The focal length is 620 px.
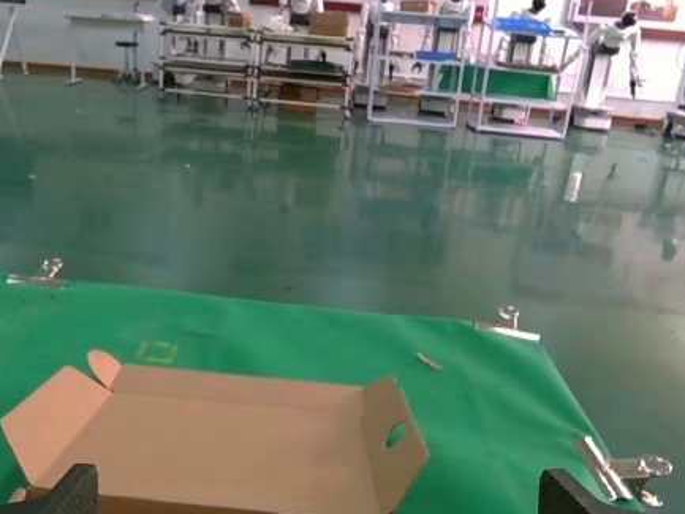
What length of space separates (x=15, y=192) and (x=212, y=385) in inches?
124.36

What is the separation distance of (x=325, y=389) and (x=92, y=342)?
250 millimetres

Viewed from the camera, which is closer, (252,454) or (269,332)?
(252,454)

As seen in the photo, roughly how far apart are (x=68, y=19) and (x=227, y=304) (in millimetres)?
6321

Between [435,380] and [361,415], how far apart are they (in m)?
0.117

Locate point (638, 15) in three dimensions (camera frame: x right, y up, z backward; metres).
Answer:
(2.779, 2.285, -5.954)

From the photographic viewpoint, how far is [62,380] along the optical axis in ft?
1.627

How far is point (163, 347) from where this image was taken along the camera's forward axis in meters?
0.648

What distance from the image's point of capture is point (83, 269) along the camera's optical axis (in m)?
2.536

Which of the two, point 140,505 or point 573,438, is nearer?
point 140,505

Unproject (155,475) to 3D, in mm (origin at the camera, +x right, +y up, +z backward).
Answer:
(-136, -159, -450)

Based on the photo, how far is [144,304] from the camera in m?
0.730

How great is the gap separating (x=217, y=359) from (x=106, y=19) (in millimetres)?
6311

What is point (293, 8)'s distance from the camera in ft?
19.055

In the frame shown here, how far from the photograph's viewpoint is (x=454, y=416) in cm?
59.6

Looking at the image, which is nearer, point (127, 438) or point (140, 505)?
point (140, 505)

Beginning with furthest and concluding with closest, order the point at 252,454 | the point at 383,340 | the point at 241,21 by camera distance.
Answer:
the point at 241,21, the point at 383,340, the point at 252,454

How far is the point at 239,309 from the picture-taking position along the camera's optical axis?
0.754 meters

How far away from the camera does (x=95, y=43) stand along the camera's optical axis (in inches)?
237.99

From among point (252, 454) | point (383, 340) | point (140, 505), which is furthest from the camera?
point (383, 340)

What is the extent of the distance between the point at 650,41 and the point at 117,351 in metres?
6.618

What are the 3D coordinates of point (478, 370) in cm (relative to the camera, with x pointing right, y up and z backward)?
(14.2, -12.0, -68.2)

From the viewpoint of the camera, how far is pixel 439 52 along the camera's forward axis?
19.290ft
